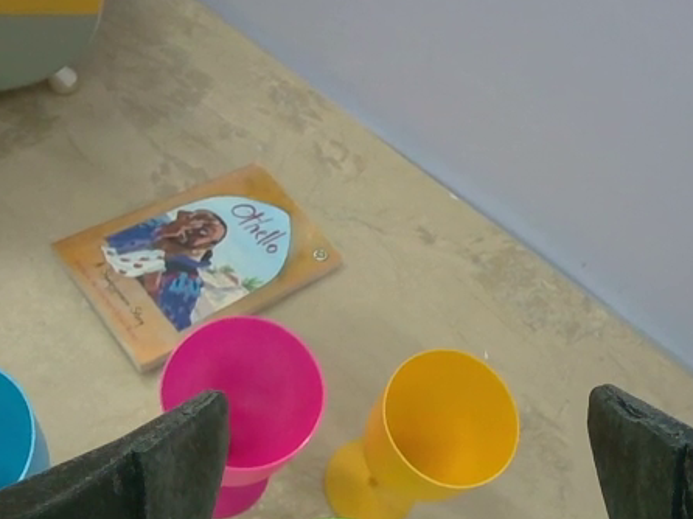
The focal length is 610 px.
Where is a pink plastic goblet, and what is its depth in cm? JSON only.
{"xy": [243, 356], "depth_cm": 35.1}
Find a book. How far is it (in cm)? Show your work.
Pixel: (226, 247)
Opposite edges: (96, 310), (294, 202)
Size in the image = √((294 − 96)² + (310 − 202)²) = 226 px
True size ≈ 19.8 cm
Distance from the camera = focal length × true size / size in the image = 610 × 19.8 / 226 = 53.4 cm
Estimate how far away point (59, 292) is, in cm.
46.5
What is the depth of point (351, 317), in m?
0.545
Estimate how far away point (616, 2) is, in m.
0.476
